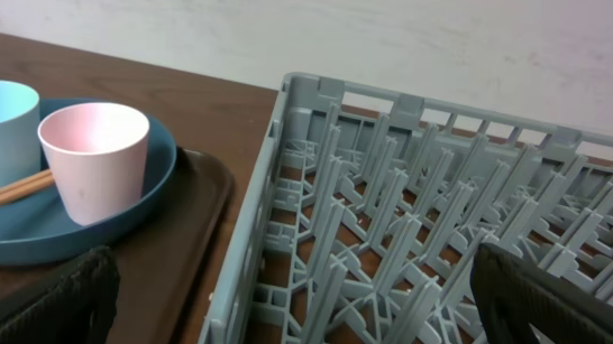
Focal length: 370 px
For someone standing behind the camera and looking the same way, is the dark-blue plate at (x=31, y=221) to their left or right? left
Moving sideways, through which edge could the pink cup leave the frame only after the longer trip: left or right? right
